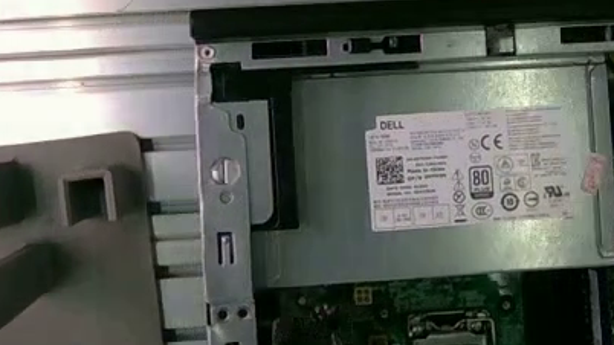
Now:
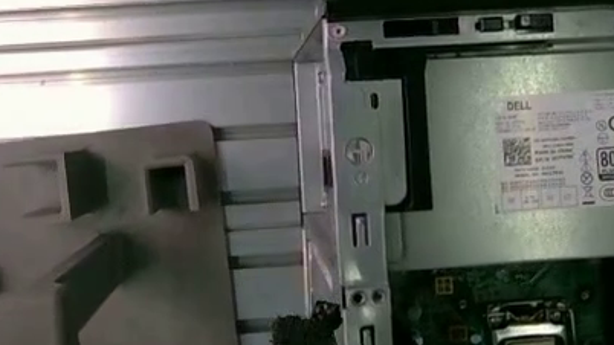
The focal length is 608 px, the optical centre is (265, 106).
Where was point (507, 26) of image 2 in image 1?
[376, 47]
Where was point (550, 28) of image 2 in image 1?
[418, 49]
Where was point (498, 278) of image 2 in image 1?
[420, 289]
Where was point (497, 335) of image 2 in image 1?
[418, 344]
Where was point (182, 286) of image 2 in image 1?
[109, 295]
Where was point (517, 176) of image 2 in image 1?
[389, 194]
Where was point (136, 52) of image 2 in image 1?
[67, 64]
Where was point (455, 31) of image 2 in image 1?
[324, 52]
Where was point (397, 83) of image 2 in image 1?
[263, 104]
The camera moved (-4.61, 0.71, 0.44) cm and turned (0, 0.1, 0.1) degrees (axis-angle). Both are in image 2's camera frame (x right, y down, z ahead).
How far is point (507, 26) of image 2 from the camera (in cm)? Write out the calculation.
Match in image 1: (376, 47)
Lens distortion: small
Corrected for the turn = (376, 47) rotated by (0, -0.1, -0.1) degrees = (375, 47)
Parallax in x = 375 - 507 = -132 px
Pixels from centre = 375 - 265 = 110 px
Depth = (focal length * move right - pixels from centre * move ahead) / parallax = (608 * (-4.61) - 110 * 0.44) / (-132) = (-2802.88 - 48.4) / (-132) = -2851.28 / (-132) = 21.6 cm
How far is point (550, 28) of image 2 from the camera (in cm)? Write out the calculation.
Match in image 1: (418, 49)
Lens distortion: small
Corrected for the turn = (418, 49) rotated by (0, -0.1, -0.1) degrees = (417, 49)
Parallax in x = 417 - 550 = -133 px
Pixels from centre = 417 - 265 = 152 px
Depth = (focal length * move right - pixels from centre * move ahead) / parallax = (608 * (-4.61) - 152 * 0.44) / (-133) = (-2802.88 - 66.88) / (-133) = -2869.76 / (-133) = 21.6 cm
